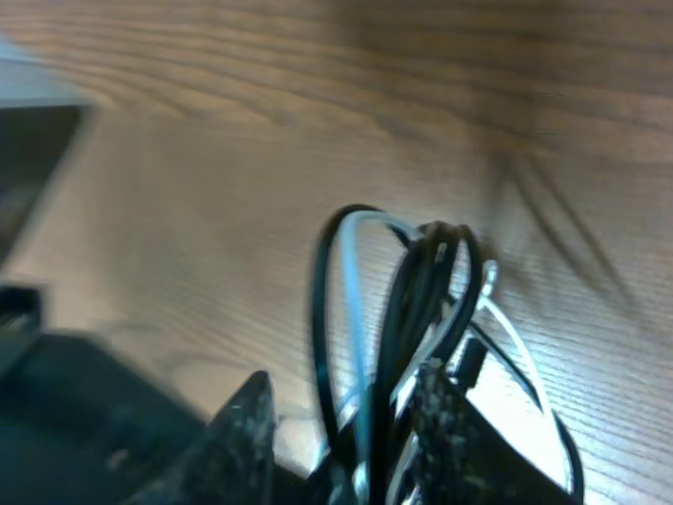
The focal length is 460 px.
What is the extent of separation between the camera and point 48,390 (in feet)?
0.304

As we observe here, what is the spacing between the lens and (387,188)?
27.8 cm

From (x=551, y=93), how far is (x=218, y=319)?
0.898 feet

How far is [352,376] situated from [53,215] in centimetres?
35.0

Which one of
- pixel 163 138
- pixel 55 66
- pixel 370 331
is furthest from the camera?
pixel 55 66

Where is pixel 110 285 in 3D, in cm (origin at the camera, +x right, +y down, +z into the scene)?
(-21.0, 3.1, 41.8)

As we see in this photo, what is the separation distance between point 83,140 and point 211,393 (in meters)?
0.259

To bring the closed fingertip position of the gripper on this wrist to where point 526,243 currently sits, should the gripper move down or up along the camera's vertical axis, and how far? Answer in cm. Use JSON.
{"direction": "up", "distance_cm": 3.9}

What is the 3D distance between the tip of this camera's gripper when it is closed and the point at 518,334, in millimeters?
185

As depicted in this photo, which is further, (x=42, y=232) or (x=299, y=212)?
(x=42, y=232)

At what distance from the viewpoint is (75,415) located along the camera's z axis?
9.0 cm

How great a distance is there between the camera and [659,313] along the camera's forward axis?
21.8 cm

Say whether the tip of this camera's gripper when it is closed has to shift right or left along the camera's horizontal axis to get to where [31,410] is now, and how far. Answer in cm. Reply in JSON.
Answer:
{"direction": "left", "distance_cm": 5.8}

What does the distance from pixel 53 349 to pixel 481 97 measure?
22.9cm

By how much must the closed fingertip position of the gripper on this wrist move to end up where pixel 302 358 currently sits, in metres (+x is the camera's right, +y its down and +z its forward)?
(-0.023, 0.041, 0.228)

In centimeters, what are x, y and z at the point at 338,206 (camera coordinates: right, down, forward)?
(0.1, -2.9, 29.5)

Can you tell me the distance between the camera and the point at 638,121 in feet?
0.701

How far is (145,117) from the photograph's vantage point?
0.374 metres

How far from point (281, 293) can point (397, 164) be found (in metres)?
0.123

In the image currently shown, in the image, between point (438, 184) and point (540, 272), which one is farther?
point (438, 184)

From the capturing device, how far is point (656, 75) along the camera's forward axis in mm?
208

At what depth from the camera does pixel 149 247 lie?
38.7cm

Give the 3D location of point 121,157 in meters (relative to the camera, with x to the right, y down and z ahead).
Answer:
(-0.188, -0.083, 0.394)

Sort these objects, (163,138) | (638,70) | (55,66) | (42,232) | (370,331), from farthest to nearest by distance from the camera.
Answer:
(42,232) → (55,66) → (163,138) → (370,331) → (638,70)

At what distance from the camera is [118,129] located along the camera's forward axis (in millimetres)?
391

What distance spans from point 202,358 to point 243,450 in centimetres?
31.0

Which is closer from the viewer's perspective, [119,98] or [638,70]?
[638,70]
